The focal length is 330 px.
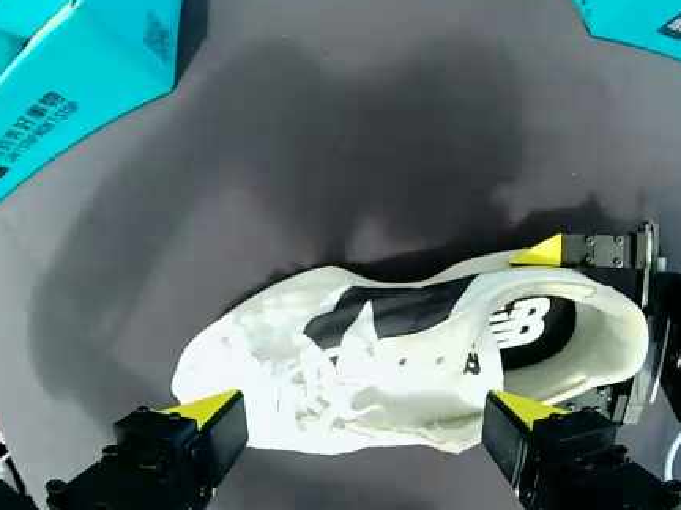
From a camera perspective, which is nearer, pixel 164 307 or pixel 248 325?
pixel 248 325

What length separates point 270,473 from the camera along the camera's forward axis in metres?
0.241

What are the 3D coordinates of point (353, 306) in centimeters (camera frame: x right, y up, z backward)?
(0.7, -2.7, -17.7)

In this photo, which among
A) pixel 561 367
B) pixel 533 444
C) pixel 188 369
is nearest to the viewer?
pixel 533 444

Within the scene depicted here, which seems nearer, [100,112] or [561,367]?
[561,367]

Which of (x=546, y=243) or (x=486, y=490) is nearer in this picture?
(x=546, y=243)

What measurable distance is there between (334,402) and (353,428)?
0.018 m

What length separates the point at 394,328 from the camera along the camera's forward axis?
0.162m

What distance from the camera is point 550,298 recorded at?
0.610 ft

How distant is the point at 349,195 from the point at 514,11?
0.245m

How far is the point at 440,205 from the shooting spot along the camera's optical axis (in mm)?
229

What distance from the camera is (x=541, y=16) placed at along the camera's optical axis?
0.218m

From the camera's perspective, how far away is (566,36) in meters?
0.215

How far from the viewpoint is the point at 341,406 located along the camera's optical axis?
0.165 metres

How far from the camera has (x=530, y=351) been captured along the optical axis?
18.6 centimetres

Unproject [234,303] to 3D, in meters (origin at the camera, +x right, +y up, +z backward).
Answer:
(-0.081, -0.036, -0.242)

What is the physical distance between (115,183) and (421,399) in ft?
0.996

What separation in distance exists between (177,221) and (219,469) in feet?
0.686

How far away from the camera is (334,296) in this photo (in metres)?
0.190

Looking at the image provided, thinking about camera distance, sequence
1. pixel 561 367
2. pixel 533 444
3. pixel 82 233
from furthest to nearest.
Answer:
pixel 82 233
pixel 561 367
pixel 533 444

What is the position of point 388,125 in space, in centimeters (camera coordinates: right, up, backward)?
(3.4, 9.6, -23.2)

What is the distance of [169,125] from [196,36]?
9.5 centimetres

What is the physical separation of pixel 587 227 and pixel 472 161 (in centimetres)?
11.3
